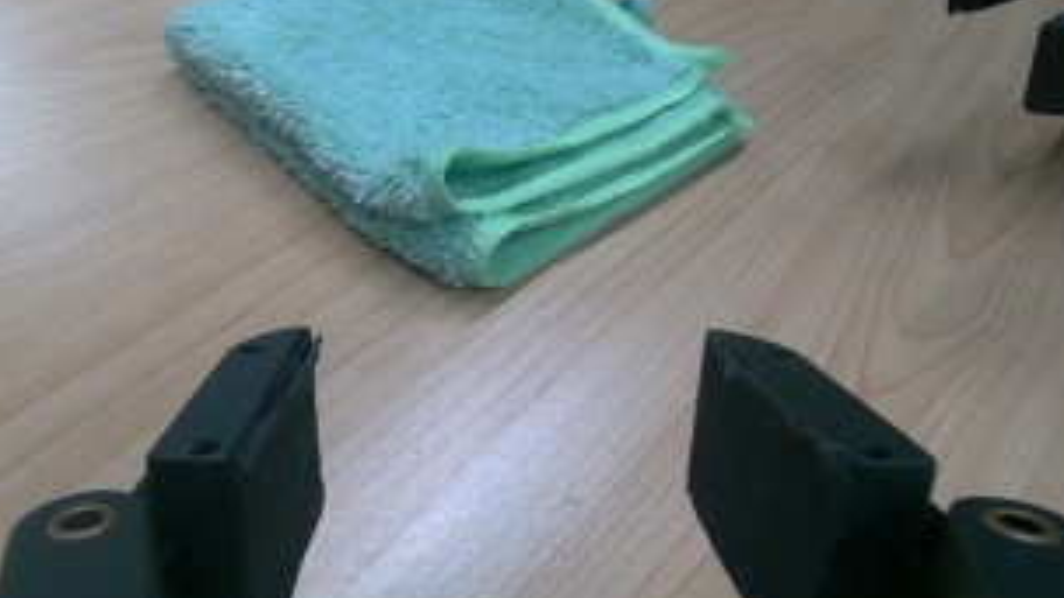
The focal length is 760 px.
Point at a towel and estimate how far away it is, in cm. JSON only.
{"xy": [453, 120], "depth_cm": 20.5}
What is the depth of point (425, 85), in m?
0.216
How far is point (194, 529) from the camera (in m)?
0.066
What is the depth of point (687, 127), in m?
0.219
